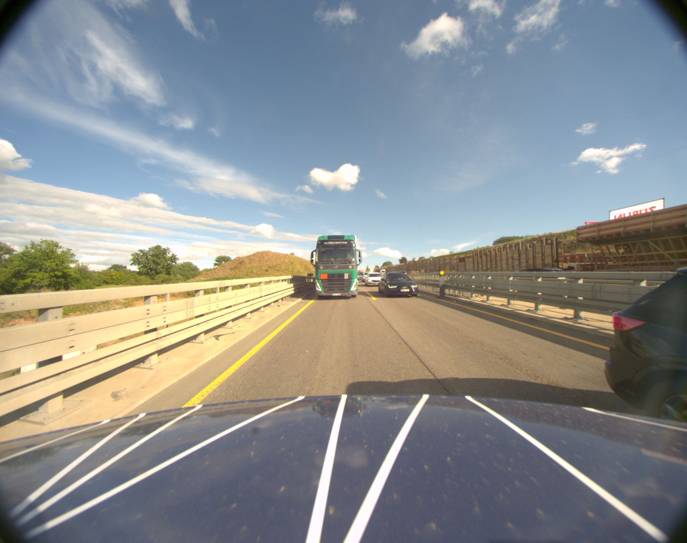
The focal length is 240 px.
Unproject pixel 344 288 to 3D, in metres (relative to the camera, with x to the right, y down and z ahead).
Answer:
(-0.05, 0.77, 13.20)

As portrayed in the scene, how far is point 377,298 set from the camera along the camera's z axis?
1422cm

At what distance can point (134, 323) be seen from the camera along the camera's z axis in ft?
11.3

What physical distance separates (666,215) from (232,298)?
27.6 metres

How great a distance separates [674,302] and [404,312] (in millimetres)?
7641

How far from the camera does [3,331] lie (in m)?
2.19

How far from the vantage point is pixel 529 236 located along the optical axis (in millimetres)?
79489

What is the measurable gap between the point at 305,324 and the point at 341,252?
760 centimetres

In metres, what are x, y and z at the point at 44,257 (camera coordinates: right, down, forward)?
(-80.16, -4.35, 64.39)

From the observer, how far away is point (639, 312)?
2090 millimetres

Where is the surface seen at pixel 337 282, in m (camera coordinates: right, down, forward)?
(-0.41, 0.45, 13.37)

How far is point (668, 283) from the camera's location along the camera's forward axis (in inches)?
82.9

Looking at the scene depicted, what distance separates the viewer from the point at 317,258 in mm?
13306

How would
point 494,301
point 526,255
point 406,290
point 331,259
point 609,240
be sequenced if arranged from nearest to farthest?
point 494,301 < point 406,290 < point 331,259 < point 609,240 < point 526,255

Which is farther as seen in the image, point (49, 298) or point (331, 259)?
point (49, 298)

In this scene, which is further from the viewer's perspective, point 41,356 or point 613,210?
point 613,210

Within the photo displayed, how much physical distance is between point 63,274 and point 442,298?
99508mm

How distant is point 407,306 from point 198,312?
8499mm

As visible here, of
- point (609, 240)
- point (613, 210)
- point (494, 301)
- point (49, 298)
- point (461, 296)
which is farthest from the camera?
point (49, 298)

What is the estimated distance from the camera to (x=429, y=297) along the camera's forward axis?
14.5 metres

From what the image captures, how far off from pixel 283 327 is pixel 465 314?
20.9 ft

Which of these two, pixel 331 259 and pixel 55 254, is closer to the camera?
pixel 331 259

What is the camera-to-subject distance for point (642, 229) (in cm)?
1795
